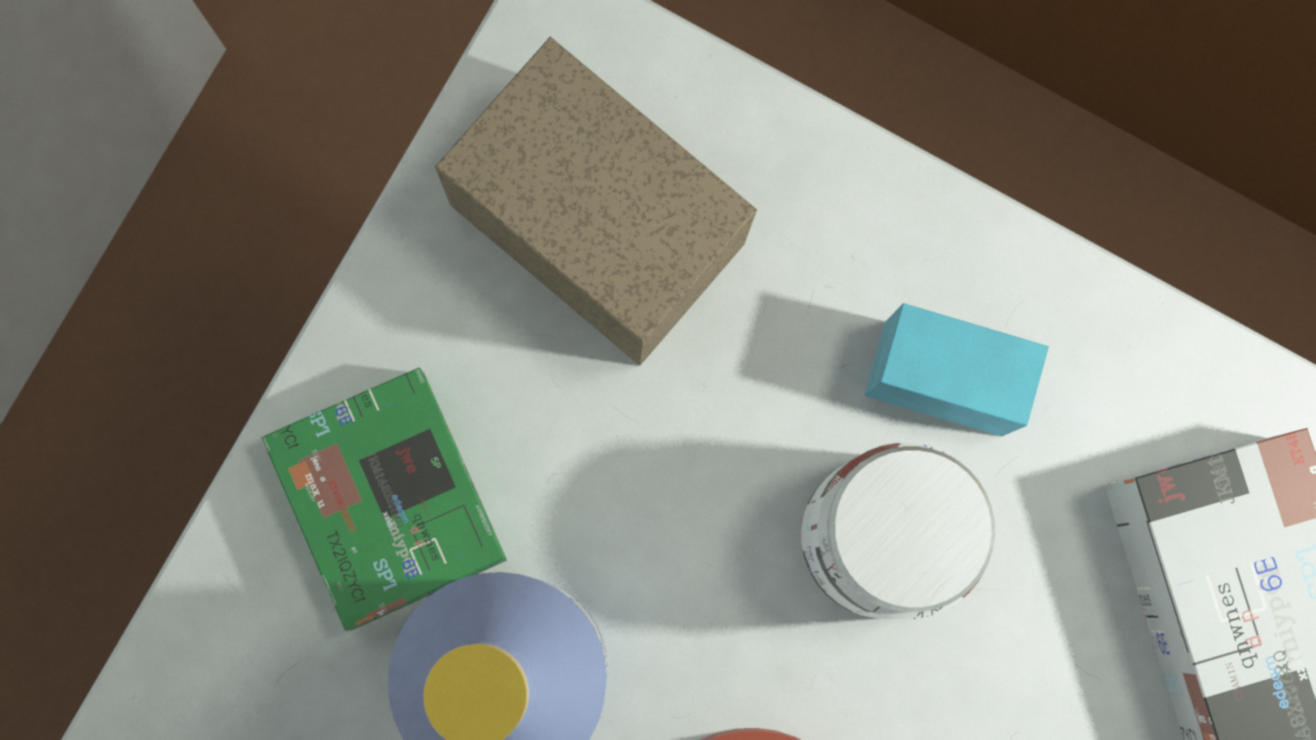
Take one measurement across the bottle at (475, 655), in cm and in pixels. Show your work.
Real span ~ 7.4 cm
Edges: (391, 655), (605, 655)
Span in pixels = 605 - 391 = 214 px
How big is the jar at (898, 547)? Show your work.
Real span ~ 6.9 cm
Edges: (898, 442), (898, 618)
Span in pixels = 618 - 442 = 176 px
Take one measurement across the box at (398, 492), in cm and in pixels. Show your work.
Real span ~ 7.5 cm
Edges: (304, 534), (464, 463)
Span in pixels = sqrt((464 - 304)**2 + (534 - 463)**2) = 175 px
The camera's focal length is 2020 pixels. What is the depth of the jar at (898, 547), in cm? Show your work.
Depth = focal length * real span / span in pixels = 2020 * 6.9 / 176 = 79.2 cm
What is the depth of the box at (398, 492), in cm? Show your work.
Depth = focal length * real span / span in pixels = 2020 * 7.5 / 175 = 86.6 cm
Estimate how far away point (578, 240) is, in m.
0.827
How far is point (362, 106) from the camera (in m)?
1.774
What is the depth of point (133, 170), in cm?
171.6
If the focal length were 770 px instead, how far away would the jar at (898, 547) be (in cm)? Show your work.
Depth = focal length * real span / span in pixels = 770 * 6.9 / 176 = 30.2 cm
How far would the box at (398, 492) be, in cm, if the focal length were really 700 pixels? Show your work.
Depth = focal length * real span / span in pixels = 700 * 7.5 / 175 = 30.0 cm
